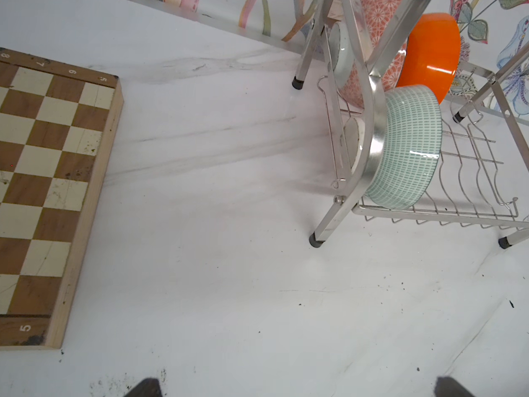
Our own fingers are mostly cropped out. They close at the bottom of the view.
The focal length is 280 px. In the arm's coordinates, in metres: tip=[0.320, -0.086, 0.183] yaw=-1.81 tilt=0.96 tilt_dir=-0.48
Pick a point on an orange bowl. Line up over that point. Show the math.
Orange bowl: pixel (433, 48)
Going straight down, the gripper lands at: (235, 387)
Gap right in the picture ≈ 0.161 m
Gap up in the picture ≈ 0.301 m
Picture right, in the arm's axes = (cos(yaw), sin(yaw)) = (cos(-1.81), sin(-1.81)) = (-0.237, -0.972)
Picture up, in the arm's axes = (-sin(yaw), cos(yaw)) = (0.972, -0.237)
Move = gap right × picture right + gap up × picture up = 0.161 × (-0.237, -0.972) + 0.301 × (0.972, -0.237) = (0.254, -0.228) m
New position = tip + move = (0.320, -0.086) + (0.254, -0.228) = (0.574, -0.314) m
Length of the move = √(0.254² + (-0.228)²) = 0.341 m
Lined up already (within 0.02 m)? 0.341 ≥ 0.02, so no
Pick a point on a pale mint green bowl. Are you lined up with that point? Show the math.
Pale mint green bowl: pixel (410, 155)
Going straight down, the gripper lands at: (235, 387)
Gap right in the picture ≈ 0.116 m
Gap up in the picture ≈ 0.166 m
Picture right, in the arm's axes = (cos(yaw), sin(yaw)) = (cos(-1.81), sin(-1.81)) = (-0.237, -0.972)
Picture up, in the arm's axes = (-sin(yaw), cos(yaw)) = (0.972, -0.237)
Move = gap right × picture right + gap up × picture up = 0.116 × (-0.237, -0.972) + 0.166 × (0.972, -0.237) = (0.134, -0.152) m
New position = tip + move = (0.320, -0.086) + (0.134, -0.152) = (0.454, -0.238) m
Length of the move = √(0.134² + (-0.152)²) = 0.203 m
Lined up (within 0.02 m)? 0.203 ≥ 0.02, so no
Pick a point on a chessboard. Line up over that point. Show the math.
Chessboard: pixel (8, 141)
Going straight down, the gripper lands at: (235, 387)
Gap right in the picture ≈ -0.203 m
Gap up in the picture ≈ 0.170 m
Picture right, in the arm's axes = (cos(yaw), sin(yaw)) = (cos(-1.81), sin(-1.81)) = (-0.237, -0.972)
Picture up, in the arm's axes = (-sin(yaw), cos(yaw)) = (0.972, -0.237)
Move = gap right × picture right + gap up × picture up = -0.203 × (-0.237, -0.972) + 0.170 × (0.972, -0.237) = (0.213, 0.157) m
New position = tip + move = (0.320, -0.086) + (0.213, 0.157) = (0.533, 0.071) m
Length of the move = √(0.213² + 0.157²) = 0.265 m
Lined up already (within 0.02 m)? 0.265 ≥ 0.02, so no
